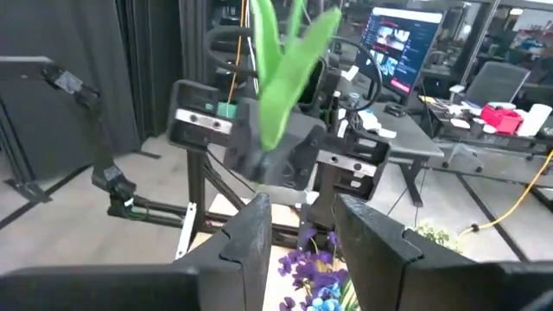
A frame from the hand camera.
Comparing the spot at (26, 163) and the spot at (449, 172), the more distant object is the spot at (449, 172).
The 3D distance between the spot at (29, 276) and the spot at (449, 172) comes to 3.60 metres.
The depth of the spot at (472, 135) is 2.07 metres.
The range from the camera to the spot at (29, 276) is 0.03 metres.
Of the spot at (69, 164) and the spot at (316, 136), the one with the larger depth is the spot at (69, 164).
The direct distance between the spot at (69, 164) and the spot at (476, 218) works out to 3.47 metres.
